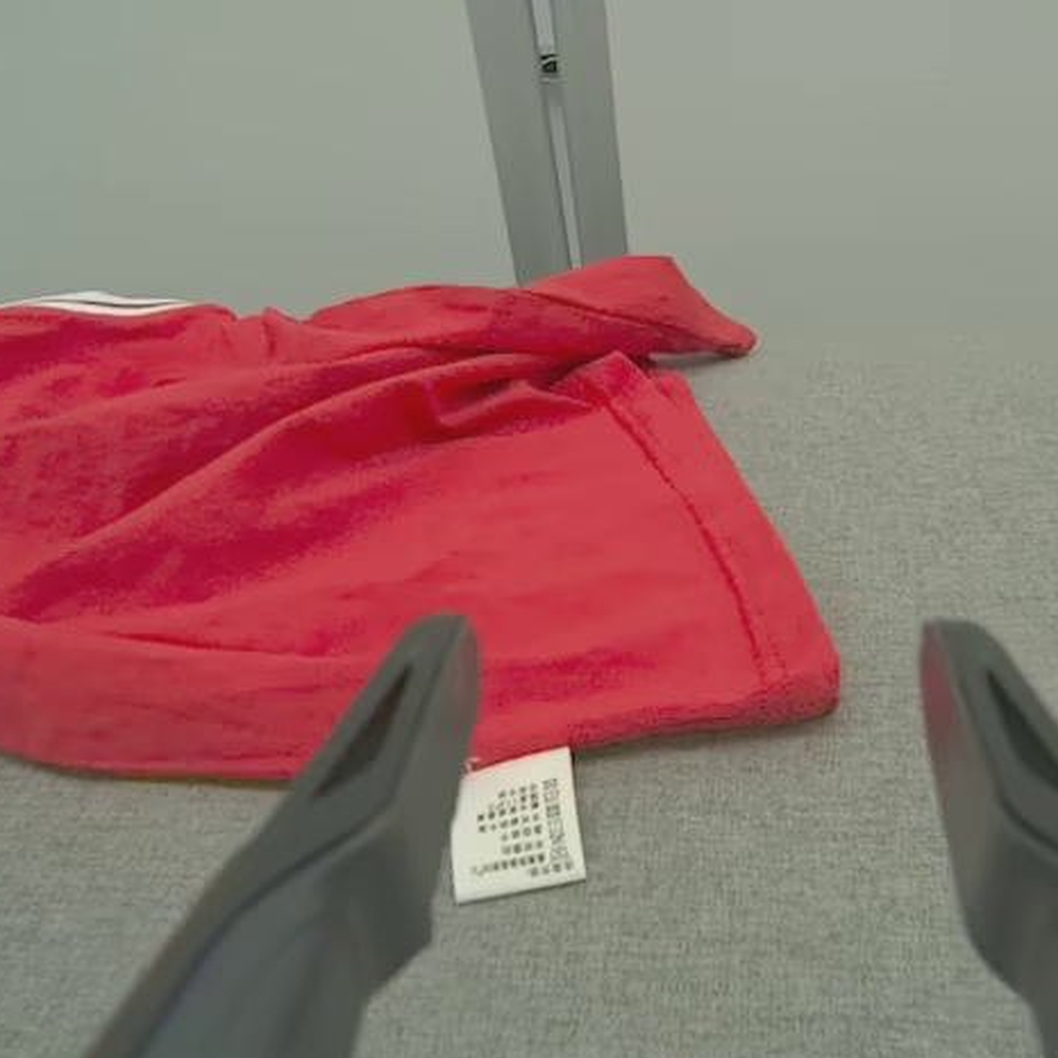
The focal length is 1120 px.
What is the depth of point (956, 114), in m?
0.66
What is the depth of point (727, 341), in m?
0.42
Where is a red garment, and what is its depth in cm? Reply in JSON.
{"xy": [78, 534], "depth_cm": 30.5}
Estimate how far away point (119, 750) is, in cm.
24.7
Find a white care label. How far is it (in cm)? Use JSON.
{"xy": [511, 841], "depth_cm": 22.3}
